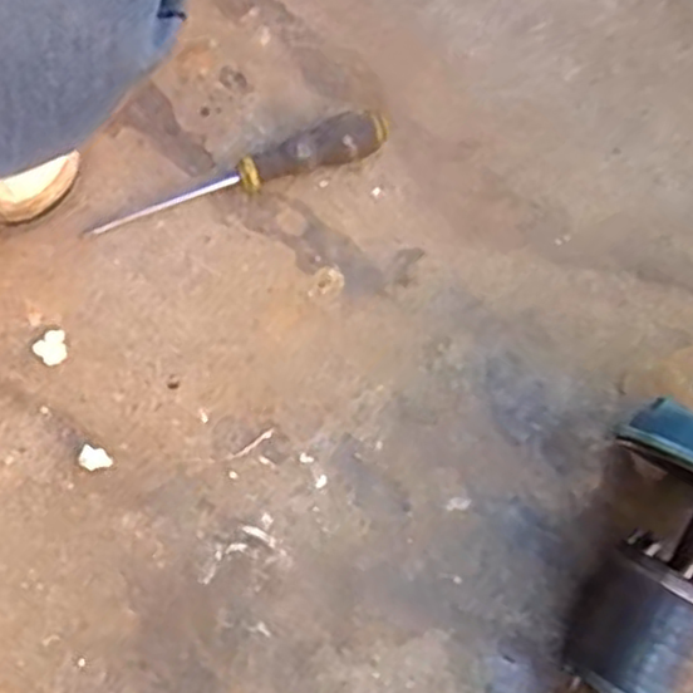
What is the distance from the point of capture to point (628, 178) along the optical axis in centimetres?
55.2

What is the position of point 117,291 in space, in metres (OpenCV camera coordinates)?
(-0.137, -0.033, 0.520)

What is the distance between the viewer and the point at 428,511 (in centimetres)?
49.0

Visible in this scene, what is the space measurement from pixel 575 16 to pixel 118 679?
0.498 meters

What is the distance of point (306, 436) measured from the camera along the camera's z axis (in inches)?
19.69

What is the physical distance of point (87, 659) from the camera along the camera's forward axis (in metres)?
0.466

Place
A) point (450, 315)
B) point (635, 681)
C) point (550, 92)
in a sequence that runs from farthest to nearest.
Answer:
point (550, 92) > point (450, 315) > point (635, 681)

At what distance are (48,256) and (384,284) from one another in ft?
0.665

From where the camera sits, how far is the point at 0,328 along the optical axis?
50.8 centimetres

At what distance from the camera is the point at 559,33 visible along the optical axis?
58.8cm

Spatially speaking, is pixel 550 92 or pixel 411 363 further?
pixel 550 92

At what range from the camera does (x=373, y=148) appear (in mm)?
538

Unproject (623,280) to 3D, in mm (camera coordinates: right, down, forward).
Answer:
(164, -39, 527)

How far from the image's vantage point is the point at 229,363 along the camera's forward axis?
51.2cm

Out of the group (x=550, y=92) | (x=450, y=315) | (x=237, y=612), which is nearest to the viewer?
(x=237, y=612)

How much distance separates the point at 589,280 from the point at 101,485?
0.308 meters

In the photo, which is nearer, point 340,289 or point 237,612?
point 237,612

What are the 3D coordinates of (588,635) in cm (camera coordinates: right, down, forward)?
(11.4, 13.7, 42.2)

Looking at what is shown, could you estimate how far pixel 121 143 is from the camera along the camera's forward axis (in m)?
0.543

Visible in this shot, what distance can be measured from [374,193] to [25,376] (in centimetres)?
23.5

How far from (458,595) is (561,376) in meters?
0.138

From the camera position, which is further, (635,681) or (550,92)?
(550,92)

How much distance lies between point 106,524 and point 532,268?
289 mm
